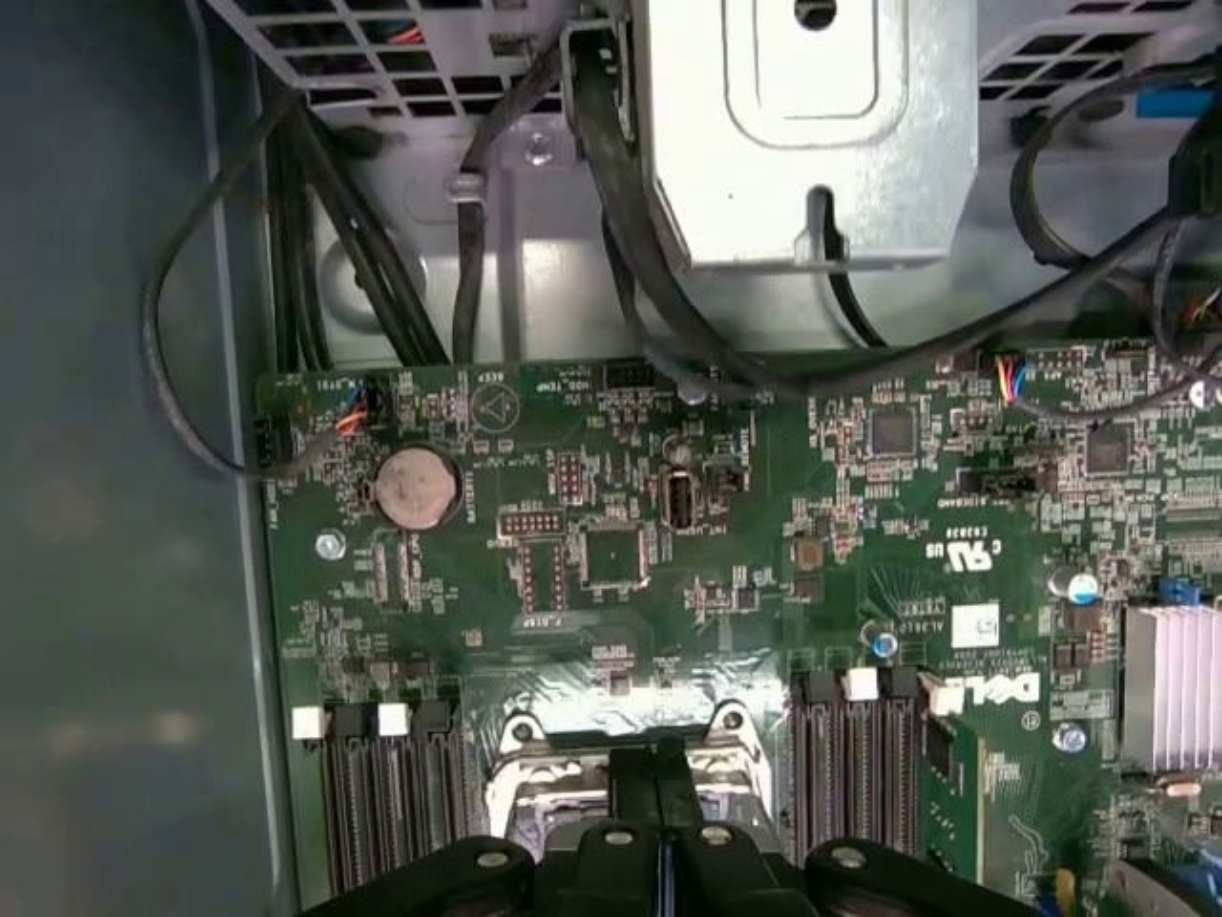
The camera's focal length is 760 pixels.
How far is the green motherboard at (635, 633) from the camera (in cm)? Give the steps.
Real size ~ 22.6 cm
Edges: (277, 633), (1123, 633)
Size in the image = 1123 - 277 = 846 px
Distance from the camera = focal length * real size / size in the image = 760 * 22.6 / 846 = 20.3 cm
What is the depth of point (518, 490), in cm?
19.5
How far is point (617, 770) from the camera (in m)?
0.143
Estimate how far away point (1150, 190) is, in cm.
20.6
